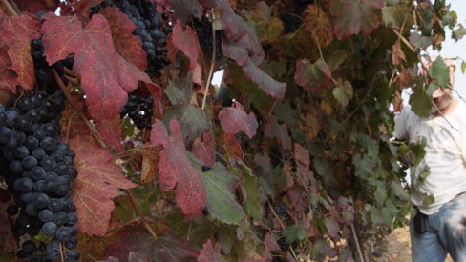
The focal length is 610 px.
### Compute the depth of the blue jeans in camera coordinates. Report lengths in meters. Format: JSON
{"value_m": 3.54}

### Depth of the white t-shirt from the viewer? Report lengths in meters. Format: JSON
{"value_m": 3.62}

